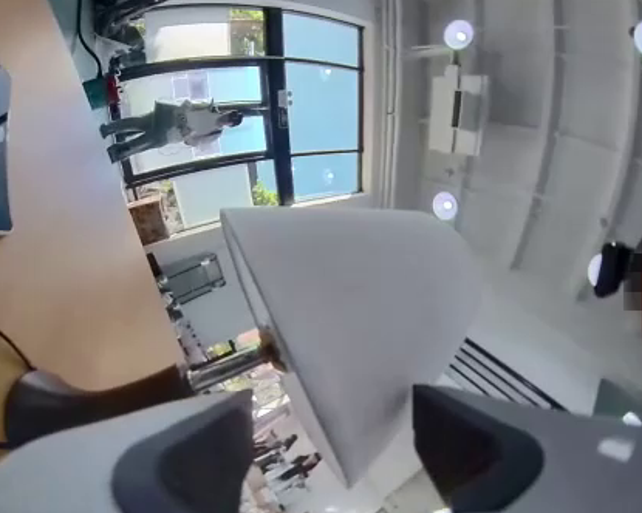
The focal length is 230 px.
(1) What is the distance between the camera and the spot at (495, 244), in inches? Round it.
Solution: Approx. 149 in
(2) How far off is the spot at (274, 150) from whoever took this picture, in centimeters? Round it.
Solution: Approx. 363 cm
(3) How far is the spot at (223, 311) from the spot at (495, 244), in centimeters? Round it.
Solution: Approx. 518 cm
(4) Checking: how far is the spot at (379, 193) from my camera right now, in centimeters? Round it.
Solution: Approx. 480 cm
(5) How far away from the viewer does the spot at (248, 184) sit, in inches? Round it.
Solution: Approx. 145 in
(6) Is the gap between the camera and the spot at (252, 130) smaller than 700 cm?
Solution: Yes
